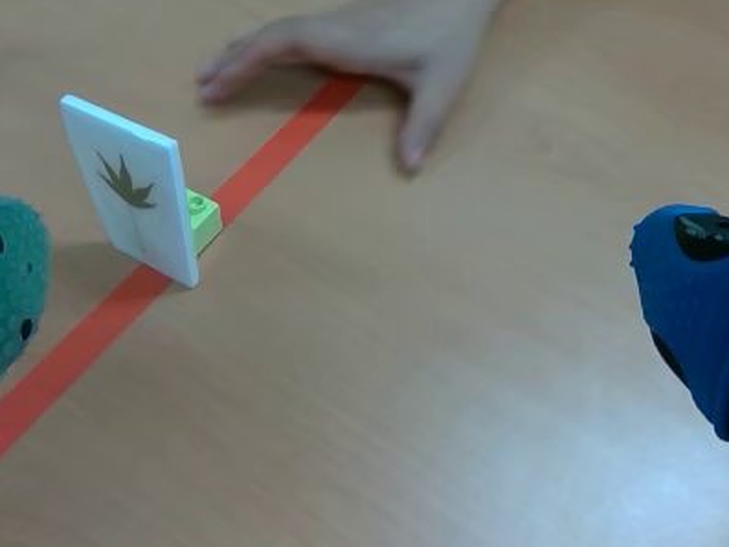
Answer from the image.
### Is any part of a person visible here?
Yes, a hand.

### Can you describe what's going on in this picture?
A white card with a leaf-like picture stands against a light green block on a wooden-looking tabletop, over a red stripe. A person's hand rests near the top of the view. Part of a teal gripper finger shows at the left edge and a blue one at the right.

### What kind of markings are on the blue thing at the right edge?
It has dark, black patches on its blue surface.

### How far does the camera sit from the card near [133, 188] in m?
~0.315 m

